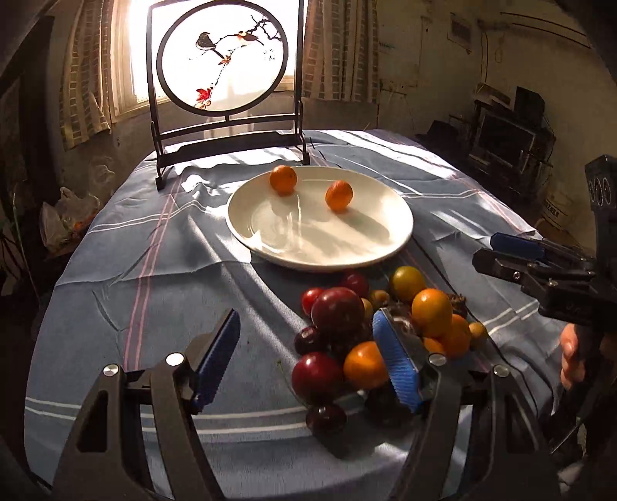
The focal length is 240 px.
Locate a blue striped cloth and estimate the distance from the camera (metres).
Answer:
(154,269), 0.255 metres

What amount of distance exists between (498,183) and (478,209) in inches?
28.73

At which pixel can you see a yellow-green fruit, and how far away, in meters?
(407, 283), 0.220 meters

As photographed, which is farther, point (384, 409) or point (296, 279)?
point (296, 279)

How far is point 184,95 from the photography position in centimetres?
37.9

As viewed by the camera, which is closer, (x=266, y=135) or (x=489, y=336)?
(x=489, y=336)

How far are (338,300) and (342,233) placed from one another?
15.8cm

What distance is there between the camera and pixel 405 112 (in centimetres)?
121.9

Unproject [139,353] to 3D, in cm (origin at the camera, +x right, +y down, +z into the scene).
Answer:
(-16.2, 9.7, 17.3)

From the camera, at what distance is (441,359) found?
7.1 cm

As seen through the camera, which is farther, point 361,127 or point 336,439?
point 361,127

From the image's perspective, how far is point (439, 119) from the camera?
126.2 centimetres

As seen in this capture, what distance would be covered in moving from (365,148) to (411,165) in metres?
0.155

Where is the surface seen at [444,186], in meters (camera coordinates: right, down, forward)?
(0.326, -0.157, 0.476)

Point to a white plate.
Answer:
[270,246]

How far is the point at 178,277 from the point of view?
25.0 cm

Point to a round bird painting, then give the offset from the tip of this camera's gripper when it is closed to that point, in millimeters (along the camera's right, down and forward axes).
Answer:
(223, 58), offset (-181, -463, 235)

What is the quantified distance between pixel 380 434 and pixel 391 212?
291 mm

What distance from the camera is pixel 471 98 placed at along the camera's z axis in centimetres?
114.5

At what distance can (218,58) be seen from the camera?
361 millimetres

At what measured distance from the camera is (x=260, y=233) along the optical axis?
1.004 ft
